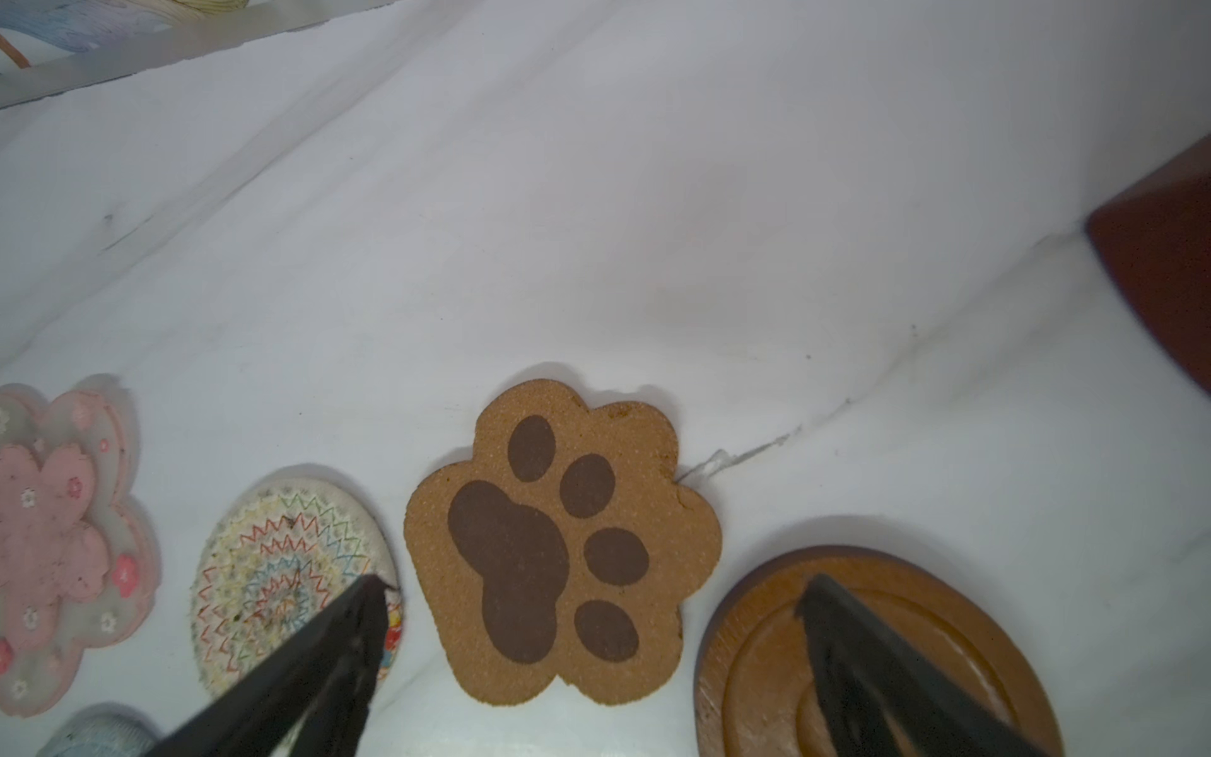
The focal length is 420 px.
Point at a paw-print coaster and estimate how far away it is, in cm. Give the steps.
Location: (557, 543)
Edge pixels: (425, 598), (701, 497)
Apparent span = √((701 - 425)² + (598 - 497)²) = 294 px
True span ≈ 11.8 cm
Distance from the camera = focal length × true span / apparent span = 420 × 11.8 / 294 = 16.9 cm
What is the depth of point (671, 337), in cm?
17.1
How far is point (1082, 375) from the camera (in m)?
0.14
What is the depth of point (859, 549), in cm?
14.8
